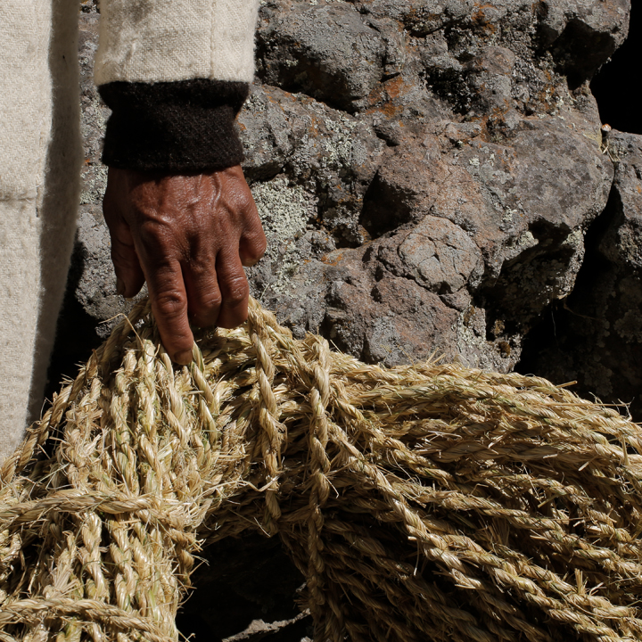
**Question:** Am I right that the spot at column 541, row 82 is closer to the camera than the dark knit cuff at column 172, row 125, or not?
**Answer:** no

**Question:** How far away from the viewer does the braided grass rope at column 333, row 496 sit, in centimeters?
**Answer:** 87.6 centimeters

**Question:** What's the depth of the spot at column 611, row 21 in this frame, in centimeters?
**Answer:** 124.4 centimeters

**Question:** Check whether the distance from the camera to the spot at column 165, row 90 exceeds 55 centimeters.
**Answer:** yes

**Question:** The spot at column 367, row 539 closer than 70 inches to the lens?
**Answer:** yes

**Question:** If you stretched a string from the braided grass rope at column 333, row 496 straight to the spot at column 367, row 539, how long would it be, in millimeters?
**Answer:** 50 millimeters

